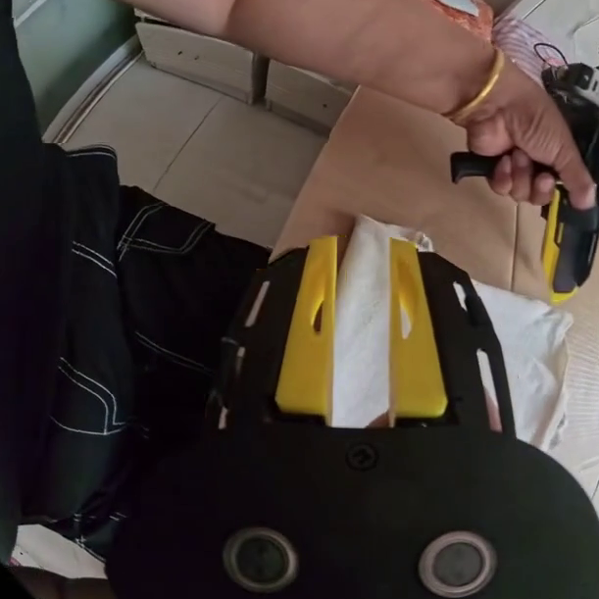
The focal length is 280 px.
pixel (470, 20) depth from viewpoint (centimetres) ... 49.0
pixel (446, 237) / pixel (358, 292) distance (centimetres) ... 18.4
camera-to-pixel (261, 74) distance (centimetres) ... 102.3
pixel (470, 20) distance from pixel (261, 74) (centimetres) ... 94.4
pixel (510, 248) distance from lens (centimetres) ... 41.3
